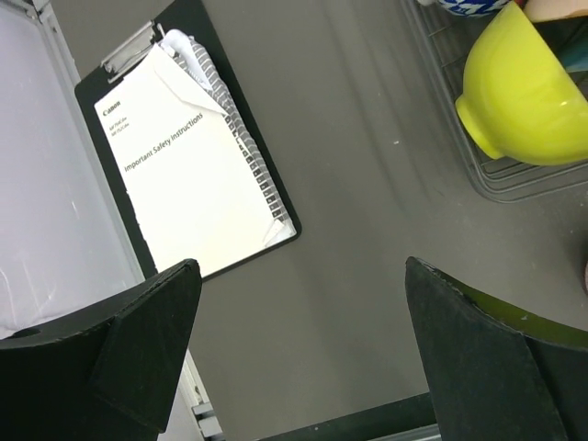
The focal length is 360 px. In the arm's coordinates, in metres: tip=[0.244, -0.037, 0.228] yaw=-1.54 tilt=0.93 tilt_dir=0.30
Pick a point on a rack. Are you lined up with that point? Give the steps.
Rack: pixel (446, 36)
Where the gripper would land if lowered straight down: (378, 242)
Offset right in the image ≈ 0.064 m
Offset up in the image ≈ 0.186 m
Image right, in the arm's axes = (cos(yaw), sin(yaw)) = (cos(-1.54), sin(-1.54)) = (0.031, -1.000)
Image up, in the arm's axes = (-sin(yaw), cos(yaw)) = (1.000, 0.031)
Move = offset right × image right + offset up × image up = 0.064 × (0.031, -1.000) + 0.186 × (1.000, 0.031) = (0.188, -0.058) m
New position = tip + move = (0.244, -0.037) + (0.188, -0.058) = (0.432, -0.095) m
Distance to move = √(0.188² + (-0.058)²) = 0.197 m
Lined up (within 0.02 m)? 0.197 ≥ 0.02, so no
